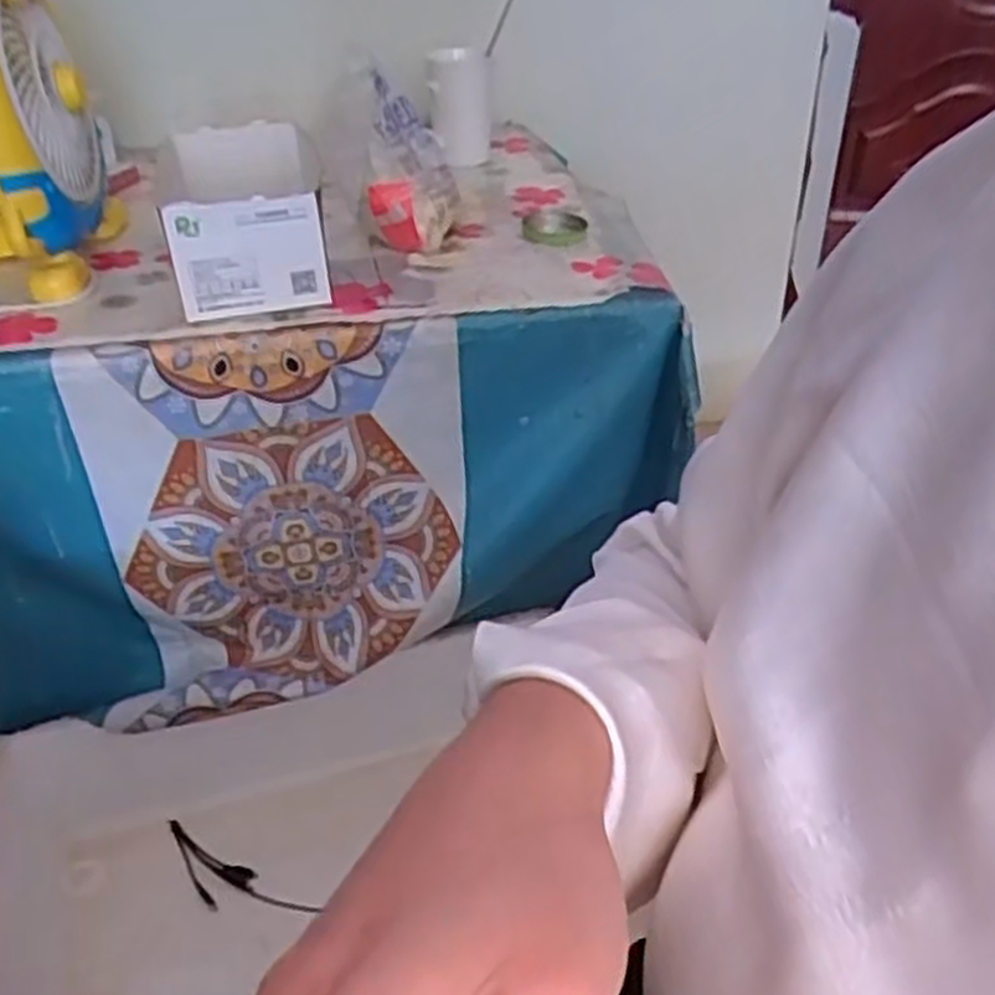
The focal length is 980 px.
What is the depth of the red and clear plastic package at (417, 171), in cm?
92.5
